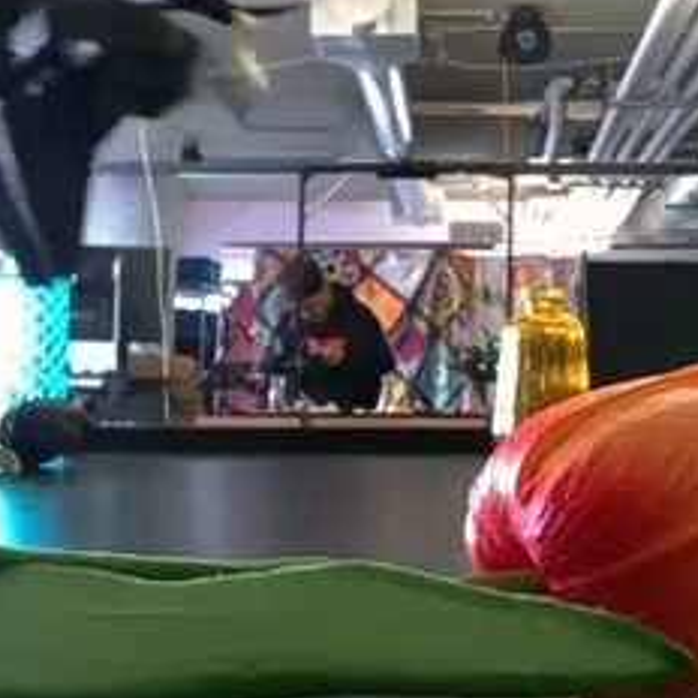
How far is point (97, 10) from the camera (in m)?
0.375
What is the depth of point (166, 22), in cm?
39.5
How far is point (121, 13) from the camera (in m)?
0.382
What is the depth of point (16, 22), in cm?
37.2
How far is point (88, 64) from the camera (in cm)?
40.7
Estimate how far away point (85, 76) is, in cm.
41.6
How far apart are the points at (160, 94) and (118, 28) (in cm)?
11.3
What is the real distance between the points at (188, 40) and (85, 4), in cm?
11.0
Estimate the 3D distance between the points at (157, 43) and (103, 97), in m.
0.048
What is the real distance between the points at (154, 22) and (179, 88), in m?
0.094
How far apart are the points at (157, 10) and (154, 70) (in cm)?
2.8
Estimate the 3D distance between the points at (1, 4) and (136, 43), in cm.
8.3
